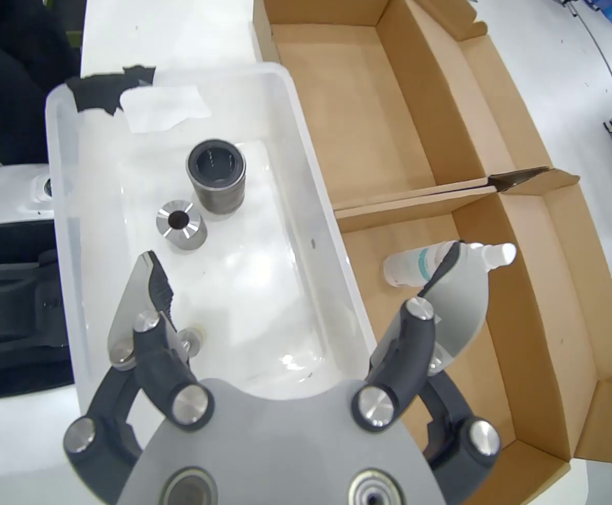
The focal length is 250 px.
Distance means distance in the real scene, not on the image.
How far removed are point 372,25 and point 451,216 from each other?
1.088ft

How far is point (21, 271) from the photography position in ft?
1.518

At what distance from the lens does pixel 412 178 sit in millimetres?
335

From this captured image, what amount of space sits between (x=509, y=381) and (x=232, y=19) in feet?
2.015

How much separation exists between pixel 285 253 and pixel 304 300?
0.057 metres

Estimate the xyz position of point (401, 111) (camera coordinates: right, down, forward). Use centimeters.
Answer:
(14.0, -20.8, 35.2)

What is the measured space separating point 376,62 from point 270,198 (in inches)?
11.22

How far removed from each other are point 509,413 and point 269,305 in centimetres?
33.9

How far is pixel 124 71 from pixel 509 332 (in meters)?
0.474

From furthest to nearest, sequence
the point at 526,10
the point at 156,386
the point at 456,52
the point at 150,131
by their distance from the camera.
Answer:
1. the point at 526,10
2. the point at 456,52
3. the point at 150,131
4. the point at 156,386

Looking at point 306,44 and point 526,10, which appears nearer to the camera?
point 306,44

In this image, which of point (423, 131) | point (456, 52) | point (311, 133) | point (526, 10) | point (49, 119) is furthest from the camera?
point (526, 10)

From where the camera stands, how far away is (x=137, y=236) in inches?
9.72

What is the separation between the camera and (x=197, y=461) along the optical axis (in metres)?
0.050

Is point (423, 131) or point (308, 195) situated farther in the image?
point (423, 131)

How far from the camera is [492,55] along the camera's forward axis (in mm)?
420

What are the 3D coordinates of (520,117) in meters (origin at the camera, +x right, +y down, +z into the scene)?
(0.377, -0.235, 0.407)

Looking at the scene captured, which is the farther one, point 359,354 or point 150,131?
point 150,131

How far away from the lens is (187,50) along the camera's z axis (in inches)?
11.52

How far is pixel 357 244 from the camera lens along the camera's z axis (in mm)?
301

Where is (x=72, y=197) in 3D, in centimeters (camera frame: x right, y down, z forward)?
(-17.4, -4.0, 16.7)

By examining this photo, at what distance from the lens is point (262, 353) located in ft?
0.856

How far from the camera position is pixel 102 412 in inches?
2.79
